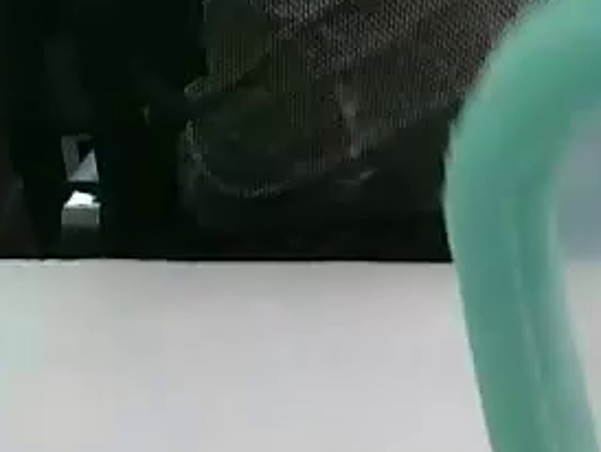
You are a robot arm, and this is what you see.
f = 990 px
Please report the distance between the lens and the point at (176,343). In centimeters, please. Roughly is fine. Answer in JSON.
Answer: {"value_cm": 44}
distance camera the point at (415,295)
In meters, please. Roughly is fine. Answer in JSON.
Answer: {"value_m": 0.45}
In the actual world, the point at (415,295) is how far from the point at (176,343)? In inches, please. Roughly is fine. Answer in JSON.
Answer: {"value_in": 4}
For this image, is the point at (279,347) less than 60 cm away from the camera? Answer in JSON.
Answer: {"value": true}
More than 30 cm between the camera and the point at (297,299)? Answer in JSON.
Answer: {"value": true}
